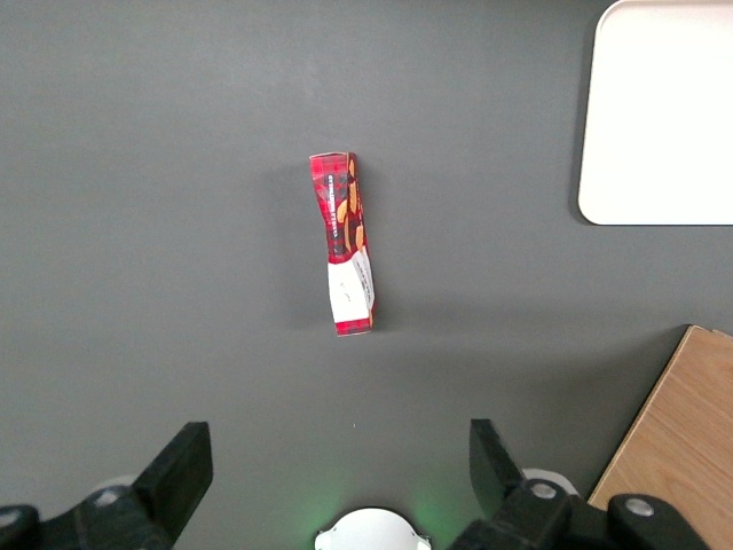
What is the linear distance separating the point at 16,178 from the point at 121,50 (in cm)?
22.7

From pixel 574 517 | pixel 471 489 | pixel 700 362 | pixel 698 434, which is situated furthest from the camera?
pixel 471 489

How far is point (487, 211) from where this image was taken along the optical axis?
593 millimetres

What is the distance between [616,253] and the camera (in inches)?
23.73

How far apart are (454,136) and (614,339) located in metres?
0.367

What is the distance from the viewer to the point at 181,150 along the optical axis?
1.917 ft

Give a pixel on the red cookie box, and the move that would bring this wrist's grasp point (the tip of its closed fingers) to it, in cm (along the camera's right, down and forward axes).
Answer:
(347,244), offset (-1.4, -9.5, 35.3)

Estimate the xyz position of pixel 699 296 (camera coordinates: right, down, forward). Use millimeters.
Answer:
(459, 21, 614)

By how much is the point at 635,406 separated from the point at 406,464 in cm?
35.5

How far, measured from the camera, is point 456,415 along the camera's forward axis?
66.7 cm

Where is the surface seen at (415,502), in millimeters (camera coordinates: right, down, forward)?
(73, 354, 706)

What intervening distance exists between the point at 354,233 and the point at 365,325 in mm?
114

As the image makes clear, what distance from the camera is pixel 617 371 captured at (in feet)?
2.114

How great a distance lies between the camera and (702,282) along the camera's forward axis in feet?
1.999

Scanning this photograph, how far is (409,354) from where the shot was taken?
646mm

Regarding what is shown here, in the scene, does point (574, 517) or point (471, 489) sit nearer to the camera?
point (574, 517)

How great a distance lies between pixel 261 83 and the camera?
562 millimetres

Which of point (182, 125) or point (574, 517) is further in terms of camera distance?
point (182, 125)
